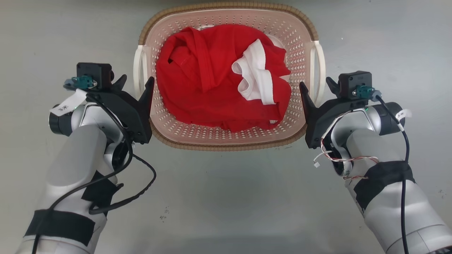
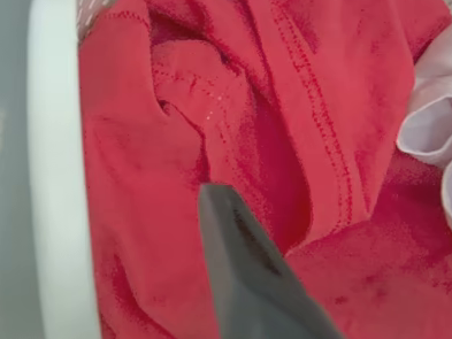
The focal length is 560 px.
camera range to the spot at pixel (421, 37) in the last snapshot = 26 centimetres
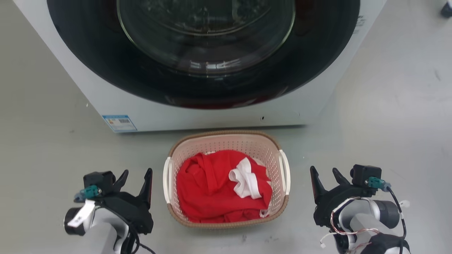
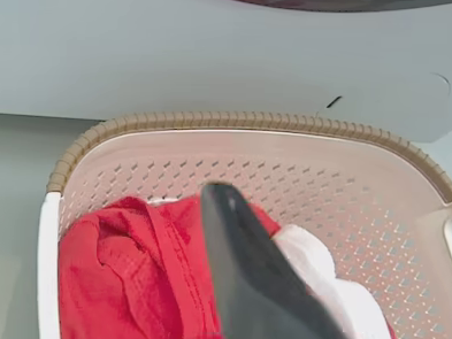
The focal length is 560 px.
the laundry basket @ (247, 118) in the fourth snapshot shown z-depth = 39 centimetres
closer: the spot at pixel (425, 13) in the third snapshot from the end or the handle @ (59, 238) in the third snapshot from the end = the handle @ (59, 238) in the third snapshot from the end
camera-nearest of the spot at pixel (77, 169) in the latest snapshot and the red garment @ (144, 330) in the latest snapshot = the spot at pixel (77, 169) in the latest snapshot
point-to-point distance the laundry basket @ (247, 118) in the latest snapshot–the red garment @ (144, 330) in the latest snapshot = 16 centimetres
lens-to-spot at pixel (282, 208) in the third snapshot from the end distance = 20 centimetres
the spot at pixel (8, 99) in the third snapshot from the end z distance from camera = 24 centimetres
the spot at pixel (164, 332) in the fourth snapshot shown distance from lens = 38 centimetres
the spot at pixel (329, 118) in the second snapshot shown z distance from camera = 20 centimetres
